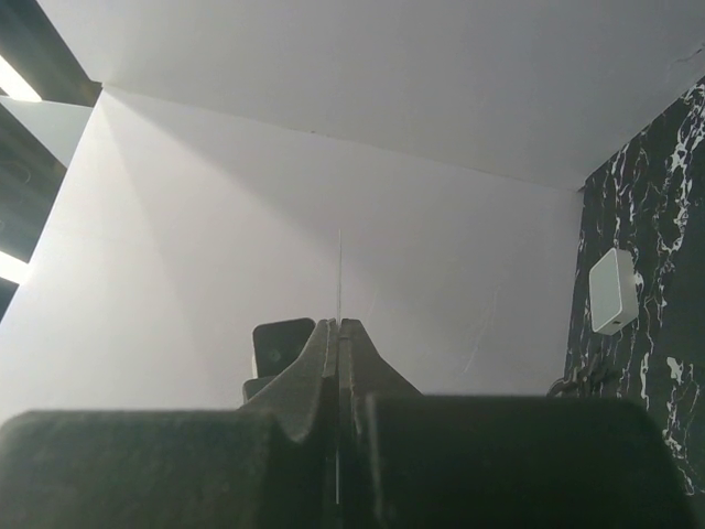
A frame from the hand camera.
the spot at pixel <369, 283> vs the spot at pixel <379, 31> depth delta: 0.204 m
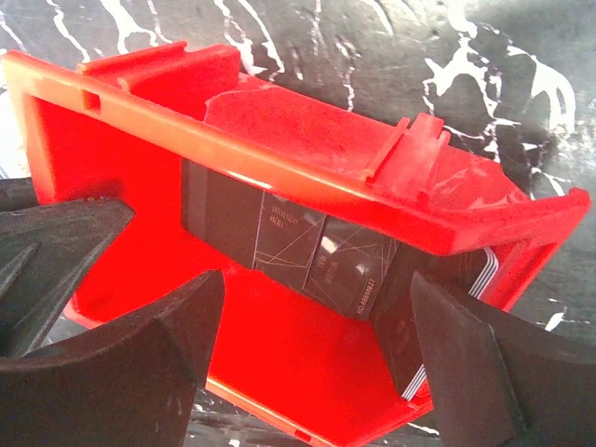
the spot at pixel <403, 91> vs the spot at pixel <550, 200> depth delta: 0.056 m
